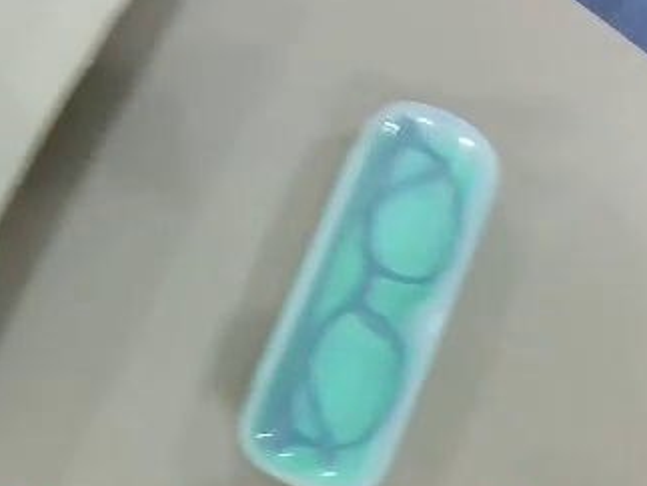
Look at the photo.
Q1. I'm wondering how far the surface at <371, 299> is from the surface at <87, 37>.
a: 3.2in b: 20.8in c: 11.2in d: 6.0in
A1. d

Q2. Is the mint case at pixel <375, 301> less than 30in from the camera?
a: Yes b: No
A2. a

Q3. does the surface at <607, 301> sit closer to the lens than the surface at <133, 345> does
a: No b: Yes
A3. a

